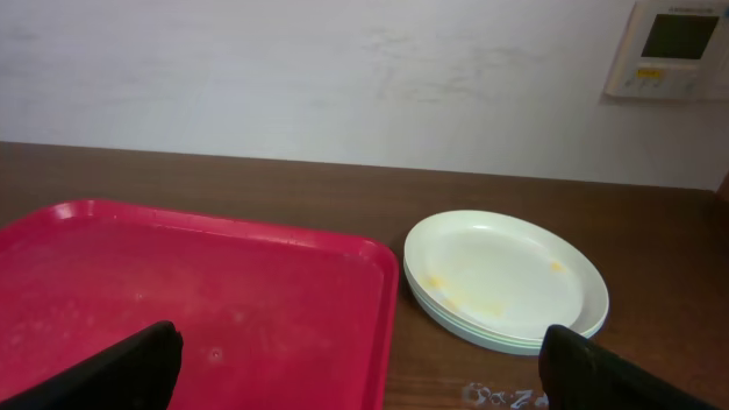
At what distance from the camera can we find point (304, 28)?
0.54 metres

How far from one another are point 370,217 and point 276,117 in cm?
24.6

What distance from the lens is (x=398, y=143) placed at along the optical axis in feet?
2.03

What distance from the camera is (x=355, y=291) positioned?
0.36m

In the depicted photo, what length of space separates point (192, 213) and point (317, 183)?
0.19 m

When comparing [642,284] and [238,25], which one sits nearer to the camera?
[642,284]

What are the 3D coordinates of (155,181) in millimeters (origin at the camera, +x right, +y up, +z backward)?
(-303, 34, -538)

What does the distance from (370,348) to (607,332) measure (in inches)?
8.43

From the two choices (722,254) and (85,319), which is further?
(722,254)

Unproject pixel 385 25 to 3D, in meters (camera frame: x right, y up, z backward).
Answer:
(0.030, 0.257, -0.537)

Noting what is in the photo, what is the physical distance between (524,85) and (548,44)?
0.06 m

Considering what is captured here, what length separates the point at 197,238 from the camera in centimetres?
41.9

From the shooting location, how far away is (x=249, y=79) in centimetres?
57.6

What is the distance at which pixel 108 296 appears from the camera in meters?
0.33

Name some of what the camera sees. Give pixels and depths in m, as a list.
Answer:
- tray (200, 299): 0.336 m
- wall panel (676, 48): 0.533 m

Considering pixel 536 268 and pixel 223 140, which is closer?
pixel 536 268

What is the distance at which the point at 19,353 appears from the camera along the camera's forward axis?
27.7cm

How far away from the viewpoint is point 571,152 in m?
0.62
